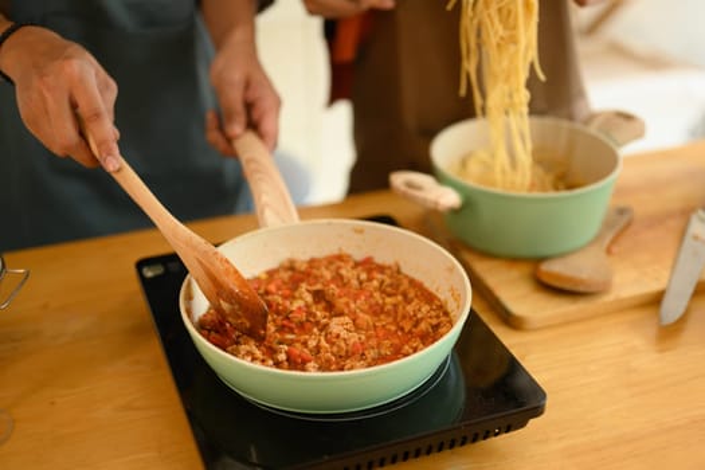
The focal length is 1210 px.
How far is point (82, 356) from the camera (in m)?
1.169
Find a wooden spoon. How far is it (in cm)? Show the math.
Pixel: (200, 258)
Edge pixels: (85, 134), (265, 333)
Size in the image = √((265 - 85)² + (333 - 134)²) = 268 px
Actual size ≈ 24.2 cm
Distance from the camera = focal length × actual size / size in the image = 1210 × 24.2 / 268 = 109.3 cm
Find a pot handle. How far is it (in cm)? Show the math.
Pixel: (265, 181)
Edge pixels: (243, 133), (282, 224)
Size in the image = √((282 - 243)² + (224 - 133)²) = 99 px
Actual size ≈ 10.2 cm
Distance from the camera = focal length × actual size / size in the image = 1210 × 10.2 / 99 = 124.7 cm
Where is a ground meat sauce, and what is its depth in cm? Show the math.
Pixel: (335, 316)
Edge pixels: (198, 326), (445, 308)
Size in the image = √((445 - 198)² + (326 - 308)²) = 248 px
Actual size ≈ 22.7 cm
Distance from the camera = focal length × actual size / size in the image = 1210 × 22.7 / 248 = 110.8 cm
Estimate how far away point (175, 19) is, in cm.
146.5
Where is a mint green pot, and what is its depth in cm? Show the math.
Pixel: (529, 210)
Edge pixels: (442, 185), (614, 184)
Size in the image = √((614 - 442)² + (185 - 184)²) = 172 px
Actual size ≈ 18.0 cm
Distance from the camera = focal length × actual size / size in the image = 1210 × 18.0 / 172 = 126.6 cm
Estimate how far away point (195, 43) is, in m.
1.490
